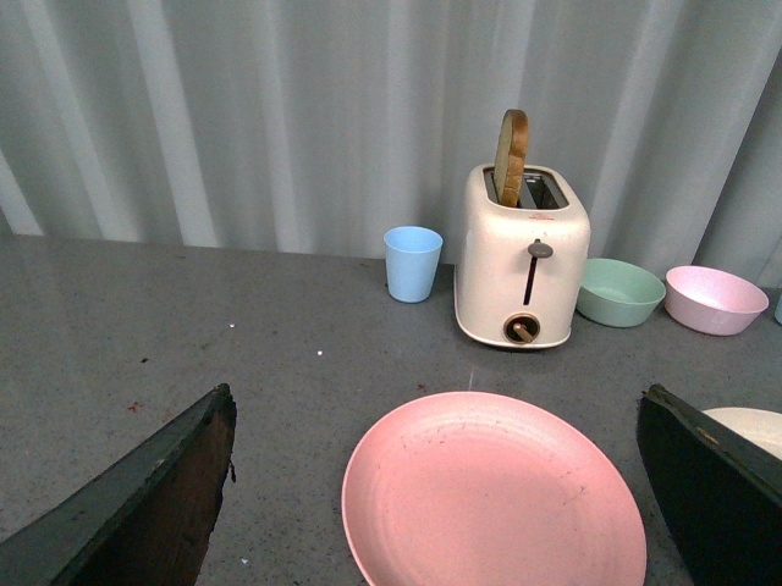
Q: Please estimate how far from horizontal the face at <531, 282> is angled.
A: 87 degrees
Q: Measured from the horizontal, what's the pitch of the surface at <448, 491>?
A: 1 degree
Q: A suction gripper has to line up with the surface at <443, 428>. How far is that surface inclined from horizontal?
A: 33 degrees
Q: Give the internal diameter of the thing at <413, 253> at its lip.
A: 72 millimetres
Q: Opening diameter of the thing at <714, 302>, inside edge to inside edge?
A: 115 millimetres
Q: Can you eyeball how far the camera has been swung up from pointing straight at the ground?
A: 59 degrees
